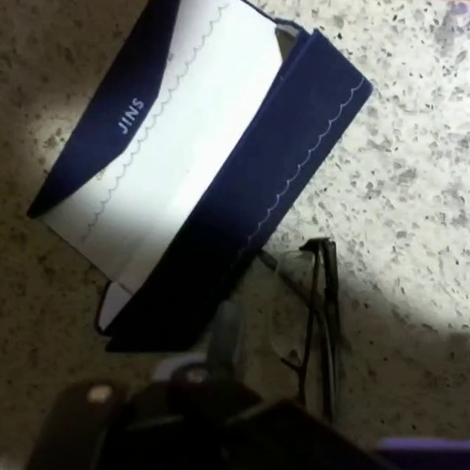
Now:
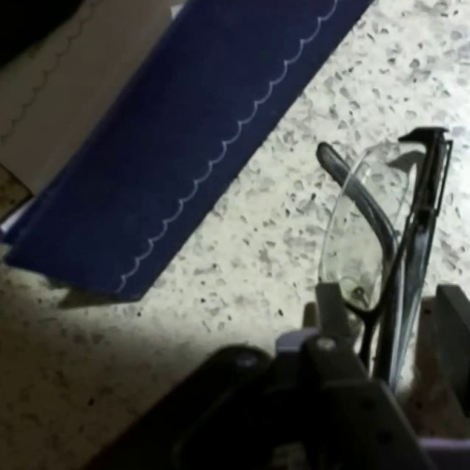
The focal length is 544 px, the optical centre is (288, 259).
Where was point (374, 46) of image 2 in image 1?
[341, 172]
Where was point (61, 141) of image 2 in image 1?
[125, 241]
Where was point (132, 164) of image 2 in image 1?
[180, 281]
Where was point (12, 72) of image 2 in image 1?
[86, 191]
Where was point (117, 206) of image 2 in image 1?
[172, 305]
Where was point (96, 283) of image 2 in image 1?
[161, 349]
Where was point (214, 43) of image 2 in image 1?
[227, 204]
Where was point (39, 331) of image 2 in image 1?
[121, 374]
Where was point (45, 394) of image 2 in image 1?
hidden
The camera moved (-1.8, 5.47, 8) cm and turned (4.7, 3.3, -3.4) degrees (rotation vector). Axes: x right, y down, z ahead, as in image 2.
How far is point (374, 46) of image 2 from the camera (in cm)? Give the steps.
Same point in image 1: (341, 172)
Lens distortion: small
Corrected for the turn = (341, 172) rotated by (-4.7, -3.3, 3.4) degrees = (313, 220)
Shift in y = 220 - 46 = 174 px
Pixels from centre = 220 - 259 = -39 px
Depth = (focal length * move down - pixels from centre * move ahead) / shift = (544 * 5.47 - (-39) * 8) / 174 = (2975.68 - (-312)) / 174 = 3287.68 / 174 = 18.9 cm
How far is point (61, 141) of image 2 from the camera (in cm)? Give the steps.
Same point in image 1: (125, 241)
Lens distortion: small
Corrected for the turn = (125, 241) rotated by (-4.7, -3.3, 3.4) degrees = (90, 275)
Shift in y = 275 - 141 = 134 px
Pixels from centre = 275 - 259 = 16 px
Depth = (focal length * move down - pixels from centre * move ahead) / shift = (544 * 5.47 - 16 * 8) / 134 = (2975.68 - 128) / 134 = 2847.68 / 134 = 21.3 cm
